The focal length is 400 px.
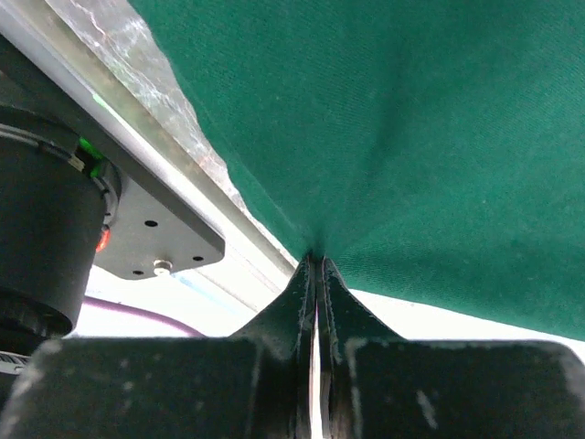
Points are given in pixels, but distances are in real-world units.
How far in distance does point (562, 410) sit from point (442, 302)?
18.6 centimetres

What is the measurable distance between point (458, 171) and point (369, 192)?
0.124 ft

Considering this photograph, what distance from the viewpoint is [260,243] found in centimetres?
23.2

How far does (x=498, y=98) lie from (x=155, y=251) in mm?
185

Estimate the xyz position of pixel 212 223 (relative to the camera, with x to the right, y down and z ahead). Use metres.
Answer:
(-0.042, 0.002, 0.213)

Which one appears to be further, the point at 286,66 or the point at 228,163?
the point at 228,163

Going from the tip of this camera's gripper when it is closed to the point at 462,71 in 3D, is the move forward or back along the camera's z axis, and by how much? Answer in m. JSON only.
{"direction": "back", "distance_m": 0.019}

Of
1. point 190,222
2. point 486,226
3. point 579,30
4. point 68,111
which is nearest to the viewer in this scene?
point 579,30

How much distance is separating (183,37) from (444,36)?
8.2cm

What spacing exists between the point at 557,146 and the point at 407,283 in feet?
0.296

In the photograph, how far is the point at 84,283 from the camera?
0.485ft

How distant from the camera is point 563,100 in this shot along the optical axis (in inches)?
5.38

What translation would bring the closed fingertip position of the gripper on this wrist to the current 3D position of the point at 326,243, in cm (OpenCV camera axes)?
(0.6, -0.7, 2.2)

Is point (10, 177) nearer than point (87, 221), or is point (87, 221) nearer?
point (10, 177)

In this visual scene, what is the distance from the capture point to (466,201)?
0.562 feet

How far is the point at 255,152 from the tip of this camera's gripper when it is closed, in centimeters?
4.9

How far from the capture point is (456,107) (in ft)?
0.459

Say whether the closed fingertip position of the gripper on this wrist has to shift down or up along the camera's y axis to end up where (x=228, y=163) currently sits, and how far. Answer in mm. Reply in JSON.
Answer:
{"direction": "up", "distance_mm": 40}

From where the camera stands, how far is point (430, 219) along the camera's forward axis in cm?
17.7

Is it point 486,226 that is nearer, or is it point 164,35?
point 164,35

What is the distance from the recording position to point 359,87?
13.5 cm

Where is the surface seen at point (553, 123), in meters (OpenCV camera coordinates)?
(0.100, -0.037, 0.144)

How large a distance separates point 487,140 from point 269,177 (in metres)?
0.088

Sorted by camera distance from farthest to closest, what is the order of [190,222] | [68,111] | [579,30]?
[190,222]
[68,111]
[579,30]

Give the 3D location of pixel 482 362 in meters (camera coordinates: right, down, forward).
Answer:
(0.016, 0.012, 0.031)

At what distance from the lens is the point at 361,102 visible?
139 mm

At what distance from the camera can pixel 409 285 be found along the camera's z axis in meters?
0.196
